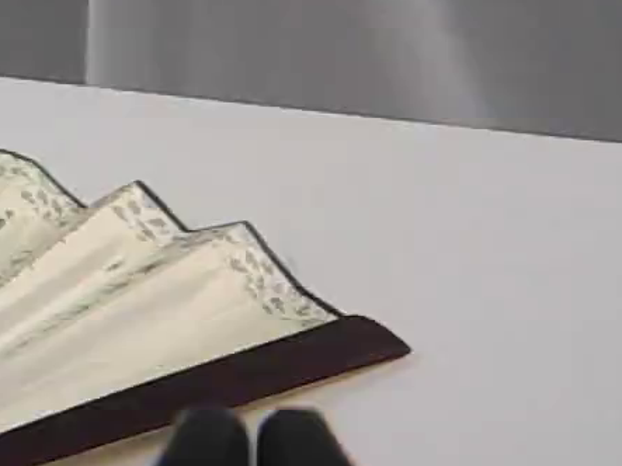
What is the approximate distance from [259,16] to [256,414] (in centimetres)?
91.2

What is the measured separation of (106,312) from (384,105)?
0.905 m

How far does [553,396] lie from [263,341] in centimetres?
11.2

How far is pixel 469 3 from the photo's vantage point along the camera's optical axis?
1315 millimetres

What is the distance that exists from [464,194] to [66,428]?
278 millimetres

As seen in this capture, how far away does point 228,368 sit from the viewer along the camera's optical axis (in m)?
0.463

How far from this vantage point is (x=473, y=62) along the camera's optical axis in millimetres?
1342

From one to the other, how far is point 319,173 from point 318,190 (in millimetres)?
21

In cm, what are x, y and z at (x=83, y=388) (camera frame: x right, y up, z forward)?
(-7.8, -5.3, 43.7)

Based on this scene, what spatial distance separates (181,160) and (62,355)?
0.191m

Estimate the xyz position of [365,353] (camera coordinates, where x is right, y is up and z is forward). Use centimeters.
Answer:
(2.1, -4.6, 49.5)

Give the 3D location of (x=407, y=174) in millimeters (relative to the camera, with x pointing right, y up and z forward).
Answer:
(48, 29, 641)

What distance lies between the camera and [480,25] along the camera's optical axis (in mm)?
1326

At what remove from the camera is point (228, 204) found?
23.27 inches

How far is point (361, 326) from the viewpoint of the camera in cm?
50.8

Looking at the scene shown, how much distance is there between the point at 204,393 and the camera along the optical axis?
0.449 metres

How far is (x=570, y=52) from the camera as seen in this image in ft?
4.404

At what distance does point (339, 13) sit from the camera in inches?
51.83
